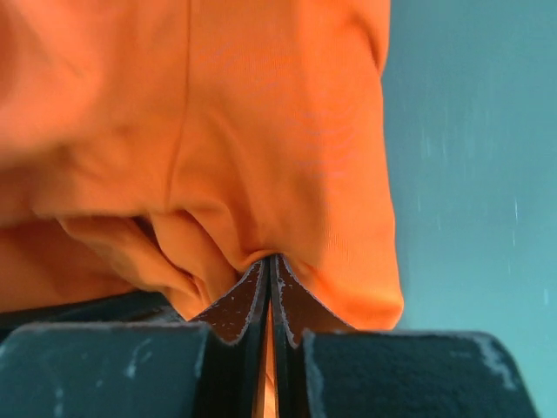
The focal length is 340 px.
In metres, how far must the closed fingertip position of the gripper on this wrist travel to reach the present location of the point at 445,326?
0.089

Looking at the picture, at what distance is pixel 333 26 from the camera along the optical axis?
103mm

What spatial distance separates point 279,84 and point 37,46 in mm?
79

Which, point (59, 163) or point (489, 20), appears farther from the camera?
point (59, 163)

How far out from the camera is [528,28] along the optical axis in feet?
0.328

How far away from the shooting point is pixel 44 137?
11.5 centimetres

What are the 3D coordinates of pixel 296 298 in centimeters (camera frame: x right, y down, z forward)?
(0.5, 2.3, 9.2)

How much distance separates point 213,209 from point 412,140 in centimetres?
7.6

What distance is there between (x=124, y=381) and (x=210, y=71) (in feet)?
0.331

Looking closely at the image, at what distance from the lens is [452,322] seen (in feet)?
0.514

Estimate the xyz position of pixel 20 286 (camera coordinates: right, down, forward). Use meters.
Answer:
(-0.100, 0.029, 0.131)

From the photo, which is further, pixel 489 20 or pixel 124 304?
pixel 124 304

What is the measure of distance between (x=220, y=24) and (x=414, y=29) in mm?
60

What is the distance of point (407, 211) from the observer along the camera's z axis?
5.22 inches

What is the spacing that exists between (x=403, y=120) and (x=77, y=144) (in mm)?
114

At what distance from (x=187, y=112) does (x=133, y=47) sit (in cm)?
2.6

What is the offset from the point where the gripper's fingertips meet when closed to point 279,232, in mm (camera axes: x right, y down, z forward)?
(4, -13, -24)

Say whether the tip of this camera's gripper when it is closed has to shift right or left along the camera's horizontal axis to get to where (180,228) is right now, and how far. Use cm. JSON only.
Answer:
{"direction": "left", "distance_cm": 3.4}

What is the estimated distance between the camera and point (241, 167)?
0.396 feet

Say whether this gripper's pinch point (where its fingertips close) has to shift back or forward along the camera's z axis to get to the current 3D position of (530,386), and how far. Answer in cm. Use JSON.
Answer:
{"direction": "forward", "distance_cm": 2.1}

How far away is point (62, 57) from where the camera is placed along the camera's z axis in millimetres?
108

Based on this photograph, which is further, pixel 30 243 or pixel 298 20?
pixel 30 243

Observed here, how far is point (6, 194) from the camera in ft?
0.413

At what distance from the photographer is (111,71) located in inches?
4.35

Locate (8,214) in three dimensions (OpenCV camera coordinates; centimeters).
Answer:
(-10.3, 0.1, 12.9)
